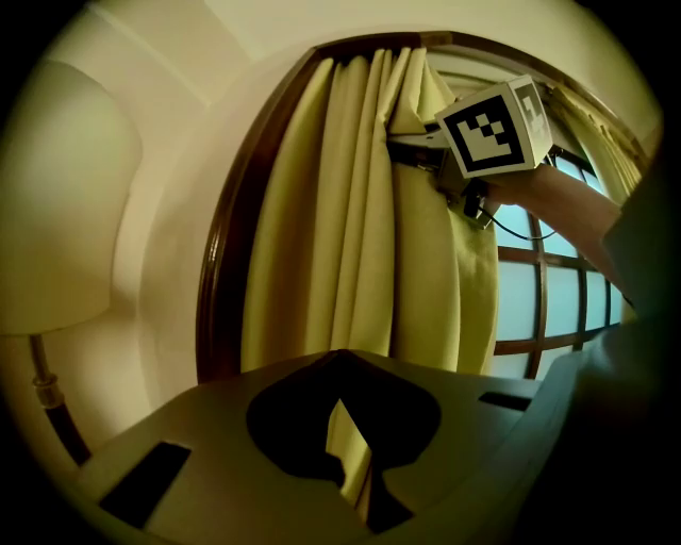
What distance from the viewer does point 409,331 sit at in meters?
0.153

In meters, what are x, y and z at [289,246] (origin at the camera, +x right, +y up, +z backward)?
(-0.063, 0.031, -0.201)

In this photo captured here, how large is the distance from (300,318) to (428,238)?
178mm

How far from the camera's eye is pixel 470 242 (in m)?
0.189

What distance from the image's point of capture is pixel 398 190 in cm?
18.0

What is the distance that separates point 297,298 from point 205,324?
149mm

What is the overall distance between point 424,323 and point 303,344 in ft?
0.467

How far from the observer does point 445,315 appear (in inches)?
5.88

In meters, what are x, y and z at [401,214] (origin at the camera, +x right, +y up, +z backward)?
(0.074, 0.066, -0.175)

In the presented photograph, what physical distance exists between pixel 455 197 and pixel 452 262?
8.5 centimetres

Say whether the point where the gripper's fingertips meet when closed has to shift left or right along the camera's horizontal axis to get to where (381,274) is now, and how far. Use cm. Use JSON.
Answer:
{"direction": "right", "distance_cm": 3.4}

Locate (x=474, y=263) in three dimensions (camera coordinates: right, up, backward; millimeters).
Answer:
(190, 10, -185)

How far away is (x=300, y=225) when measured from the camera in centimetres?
20.7

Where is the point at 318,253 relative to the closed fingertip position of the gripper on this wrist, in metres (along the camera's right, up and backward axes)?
(-0.032, 0.073, -0.080)

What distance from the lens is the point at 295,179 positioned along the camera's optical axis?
20.8cm

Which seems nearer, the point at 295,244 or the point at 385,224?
the point at 385,224

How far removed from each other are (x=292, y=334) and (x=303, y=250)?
0.358 feet

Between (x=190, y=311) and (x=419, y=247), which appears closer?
(x=419, y=247)

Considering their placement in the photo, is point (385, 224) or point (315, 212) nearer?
point (385, 224)

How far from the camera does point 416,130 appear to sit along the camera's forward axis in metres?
0.170

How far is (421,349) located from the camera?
147 mm

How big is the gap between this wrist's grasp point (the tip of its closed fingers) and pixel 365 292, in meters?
0.055

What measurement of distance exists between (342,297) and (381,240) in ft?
0.233

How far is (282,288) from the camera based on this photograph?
0.194 metres
